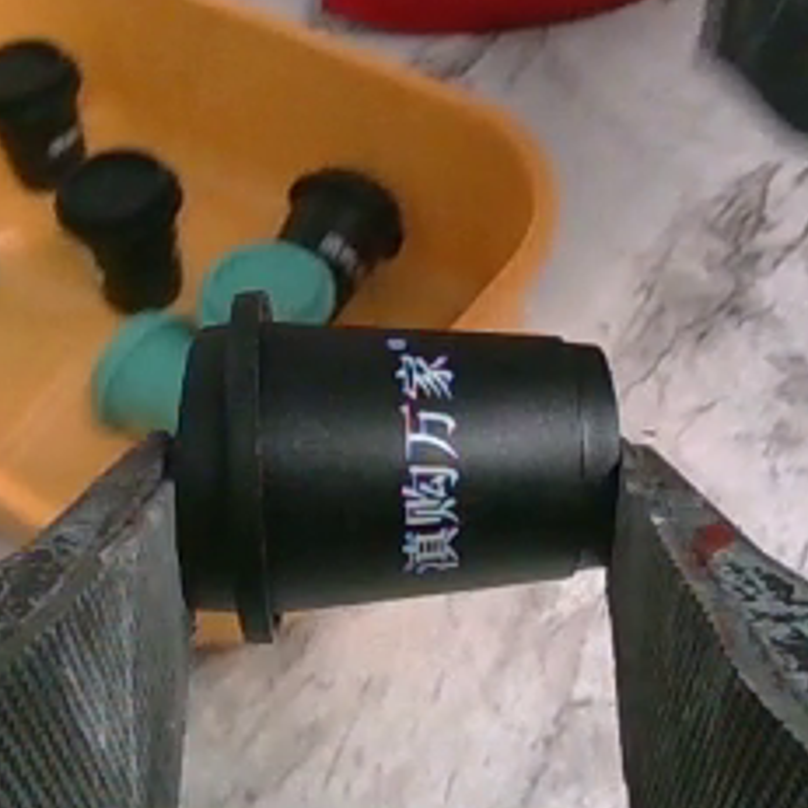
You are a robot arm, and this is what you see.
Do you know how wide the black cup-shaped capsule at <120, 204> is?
I'd estimate 0.030 m.
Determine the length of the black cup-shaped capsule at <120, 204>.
0.046 m, roughly.
